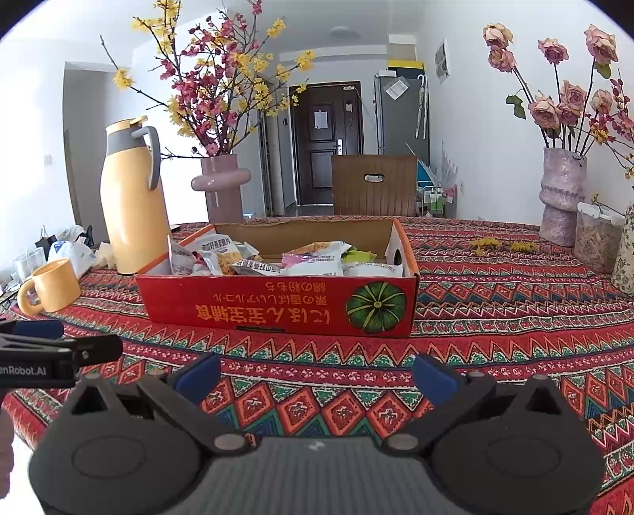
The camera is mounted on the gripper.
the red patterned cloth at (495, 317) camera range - 0.308 m
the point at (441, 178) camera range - 2.329 m
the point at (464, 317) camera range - 0.315 m
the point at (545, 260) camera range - 0.455 m
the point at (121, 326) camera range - 0.335 m
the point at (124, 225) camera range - 0.469 m
